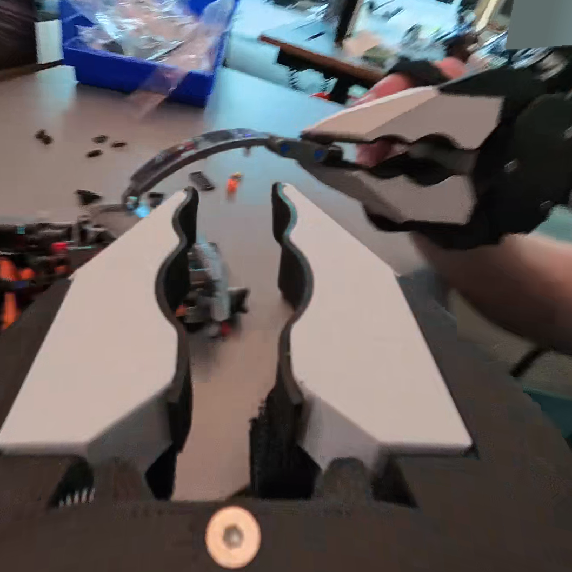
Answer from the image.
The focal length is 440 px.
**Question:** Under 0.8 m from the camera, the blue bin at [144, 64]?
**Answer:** Yes.

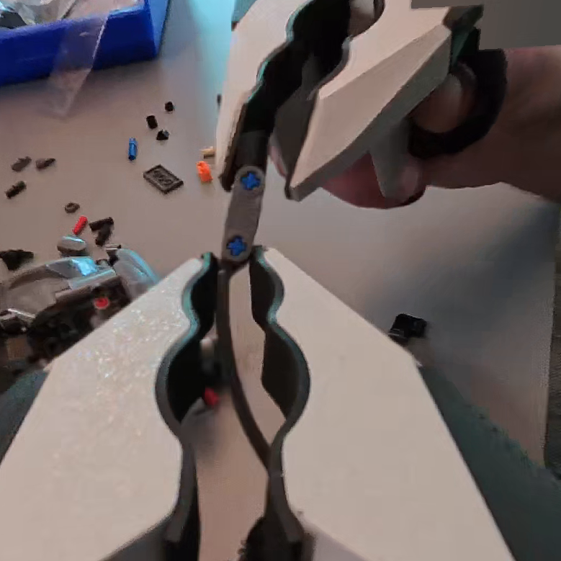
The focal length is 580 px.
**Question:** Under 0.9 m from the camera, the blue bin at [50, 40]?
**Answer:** Yes.

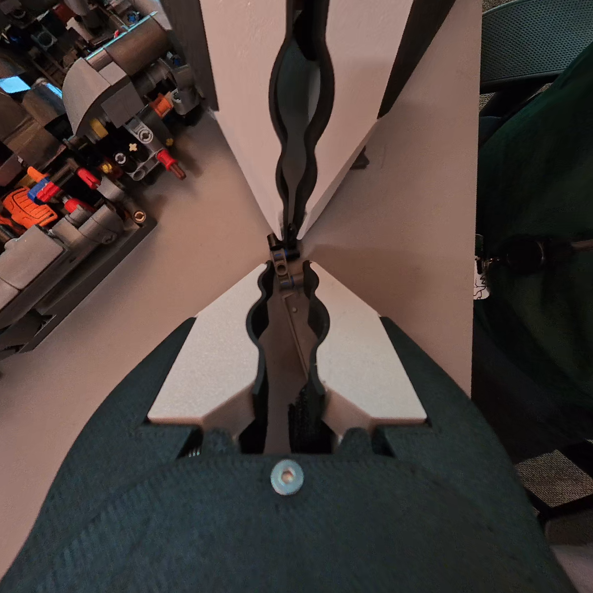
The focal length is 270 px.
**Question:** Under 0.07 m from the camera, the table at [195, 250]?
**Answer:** No.

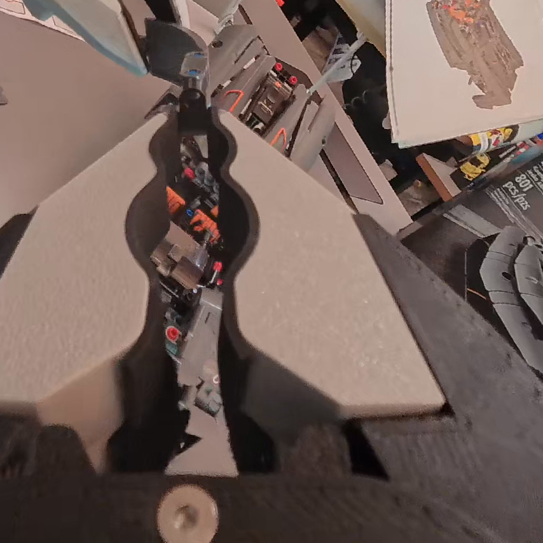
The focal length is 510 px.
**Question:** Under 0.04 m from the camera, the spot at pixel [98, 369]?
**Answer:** No.

